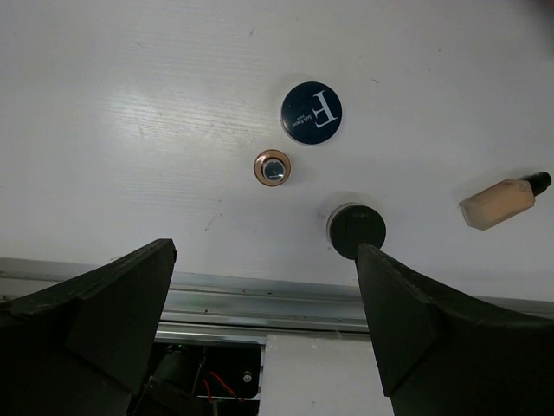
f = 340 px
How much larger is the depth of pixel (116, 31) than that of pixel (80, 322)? ~26.8 cm
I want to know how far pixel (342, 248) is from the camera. ~37.5 cm
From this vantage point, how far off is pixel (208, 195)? ~38.3 cm
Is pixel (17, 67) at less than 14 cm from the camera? nope
